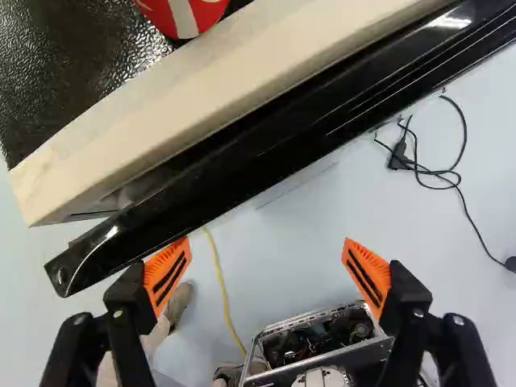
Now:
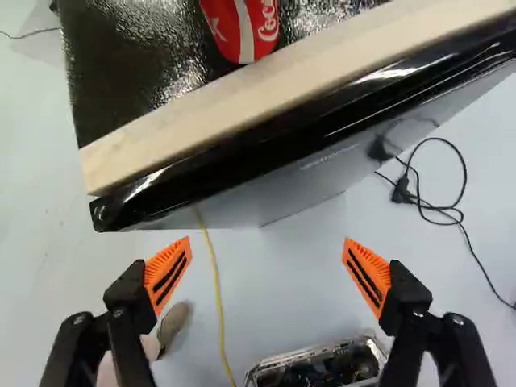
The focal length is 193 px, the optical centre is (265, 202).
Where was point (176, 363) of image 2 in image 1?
[187, 335]
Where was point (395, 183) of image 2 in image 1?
[392, 149]
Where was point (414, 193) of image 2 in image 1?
[412, 158]
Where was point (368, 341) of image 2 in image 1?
[363, 304]
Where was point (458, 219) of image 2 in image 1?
[455, 182]
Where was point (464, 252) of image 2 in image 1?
[460, 216]
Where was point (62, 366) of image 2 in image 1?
on the gripper
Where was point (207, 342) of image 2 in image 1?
[214, 315]
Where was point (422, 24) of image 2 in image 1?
out of view
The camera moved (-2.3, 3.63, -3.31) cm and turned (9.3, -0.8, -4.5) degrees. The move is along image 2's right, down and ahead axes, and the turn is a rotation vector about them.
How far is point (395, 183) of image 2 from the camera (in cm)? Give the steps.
Match in image 1: (392, 149)
Lens distortion: small
Corrected for the turn = (392, 149) rotated by (-9.3, 0.8, 4.5) degrees = (395, 191)
Disparity in y = 191 - 183 = 8 px, too small to triangulate
Depth by eye ≈ 90.2 cm
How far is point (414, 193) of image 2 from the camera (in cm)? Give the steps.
Match in image 1: (412, 158)
Lens distortion: small
Corrected for the turn = (412, 158) rotated by (-9.3, 0.8, 4.5) degrees = (415, 201)
Disparity in y = 201 - 193 = 8 px, too small to triangulate
Depth by eye ≈ 88.3 cm
